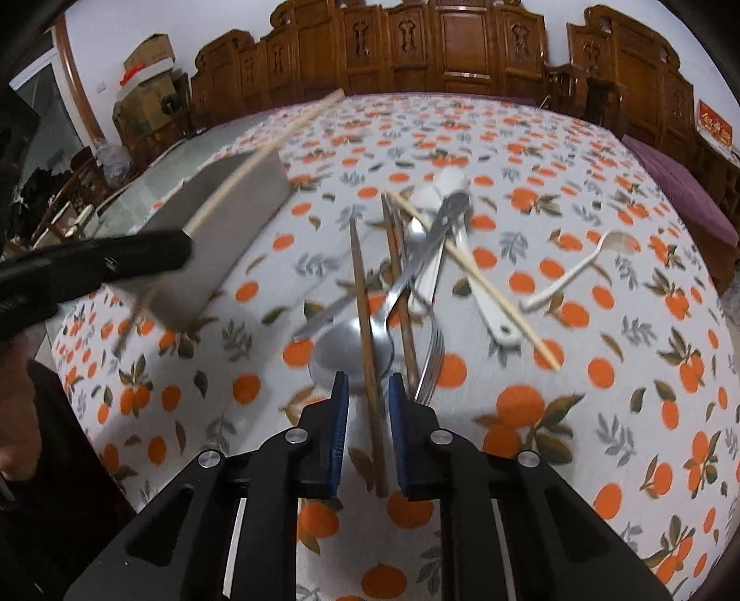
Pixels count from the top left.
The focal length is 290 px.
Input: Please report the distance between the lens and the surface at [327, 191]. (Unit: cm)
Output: The surface at [327, 191] appears at a camera distance of 27.5 cm.
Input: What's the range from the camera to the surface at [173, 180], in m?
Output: Looking through the camera, the surface at [173, 180] is about 0.482 m away.
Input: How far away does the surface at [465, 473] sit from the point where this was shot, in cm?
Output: The range from the camera to the surface at [465, 473] is 6.1 cm.
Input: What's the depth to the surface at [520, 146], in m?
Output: The camera sees the surface at [520, 146] at a depth of 0.296 m.
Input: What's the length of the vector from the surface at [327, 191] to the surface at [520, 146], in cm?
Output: The distance separating the surface at [327, 191] and the surface at [520, 146] is roughly 26.6 cm.
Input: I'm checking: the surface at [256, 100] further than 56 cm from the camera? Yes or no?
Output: yes
